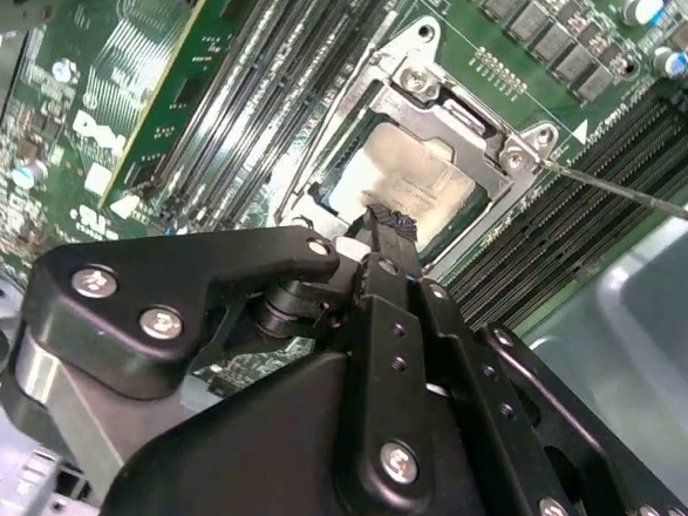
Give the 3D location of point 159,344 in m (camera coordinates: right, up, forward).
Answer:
(-0.026, -0.012, 0.065)

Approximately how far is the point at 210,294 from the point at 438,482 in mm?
50

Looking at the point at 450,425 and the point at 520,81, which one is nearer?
the point at 450,425

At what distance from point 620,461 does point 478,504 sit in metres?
0.04

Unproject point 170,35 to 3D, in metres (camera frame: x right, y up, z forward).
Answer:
(-0.058, 0.074, 0.155)

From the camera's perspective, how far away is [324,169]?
0.564ft

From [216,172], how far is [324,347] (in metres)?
0.09

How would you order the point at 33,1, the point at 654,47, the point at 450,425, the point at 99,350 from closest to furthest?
the point at 99,350 → the point at 450,425 → the point at 33,1 → the point at 654,47

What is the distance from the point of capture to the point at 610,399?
0.528ft

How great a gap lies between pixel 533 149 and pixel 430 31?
0.06 m

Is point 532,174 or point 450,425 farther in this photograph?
point 532,174

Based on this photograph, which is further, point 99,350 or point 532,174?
point 532,174

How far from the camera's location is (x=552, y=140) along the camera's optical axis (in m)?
0.16

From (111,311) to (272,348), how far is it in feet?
0.15

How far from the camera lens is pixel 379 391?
73 mm

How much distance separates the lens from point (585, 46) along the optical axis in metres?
0.15

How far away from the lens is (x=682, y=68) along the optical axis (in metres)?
0.14

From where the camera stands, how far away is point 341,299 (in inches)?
4.43

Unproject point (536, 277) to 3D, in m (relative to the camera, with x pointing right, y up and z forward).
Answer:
(0.081, -0.008, 0.193)

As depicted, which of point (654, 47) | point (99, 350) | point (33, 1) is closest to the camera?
point (99, 350)

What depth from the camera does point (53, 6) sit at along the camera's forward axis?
130 mm

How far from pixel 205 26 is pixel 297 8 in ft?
0.11

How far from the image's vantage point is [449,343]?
0.331 feet
